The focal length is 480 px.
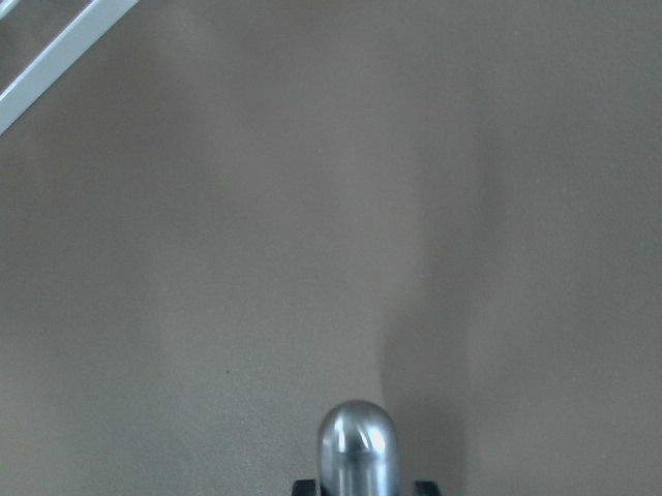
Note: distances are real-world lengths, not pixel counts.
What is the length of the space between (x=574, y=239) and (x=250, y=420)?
135 millimetres

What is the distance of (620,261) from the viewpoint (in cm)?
14.6

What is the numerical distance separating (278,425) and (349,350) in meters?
0.04

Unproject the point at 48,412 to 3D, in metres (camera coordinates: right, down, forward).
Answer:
(-0.129, 0.074, 0.218)

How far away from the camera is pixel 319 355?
7.00 inches

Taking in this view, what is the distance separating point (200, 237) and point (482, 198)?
0.334 ft

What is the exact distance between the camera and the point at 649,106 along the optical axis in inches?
5.35

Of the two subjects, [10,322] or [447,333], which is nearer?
[447,333]

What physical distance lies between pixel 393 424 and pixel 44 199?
0.16 m

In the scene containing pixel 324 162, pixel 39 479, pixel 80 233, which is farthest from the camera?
pixel 39 479

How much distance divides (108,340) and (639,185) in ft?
0.66

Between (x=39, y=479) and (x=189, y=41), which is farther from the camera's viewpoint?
(x=39, y=479)

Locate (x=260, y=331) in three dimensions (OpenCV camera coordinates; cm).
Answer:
(-2.7, 3.0, 18.2)

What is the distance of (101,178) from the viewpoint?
7.36 inches

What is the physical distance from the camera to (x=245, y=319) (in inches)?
7.20

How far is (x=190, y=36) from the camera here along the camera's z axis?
0.17 meters

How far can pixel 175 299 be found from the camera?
189mm

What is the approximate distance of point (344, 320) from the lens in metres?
0.17

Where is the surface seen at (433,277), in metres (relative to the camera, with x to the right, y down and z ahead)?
(0.034, 0.009, 0.161)

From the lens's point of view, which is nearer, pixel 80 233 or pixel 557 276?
pixel 557 276

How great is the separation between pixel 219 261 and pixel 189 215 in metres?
0.02

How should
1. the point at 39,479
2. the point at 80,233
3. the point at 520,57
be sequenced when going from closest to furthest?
1. the point at 520,57
2. the point at 80,233
3. the point at 39,479

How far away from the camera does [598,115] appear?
14.0 cm
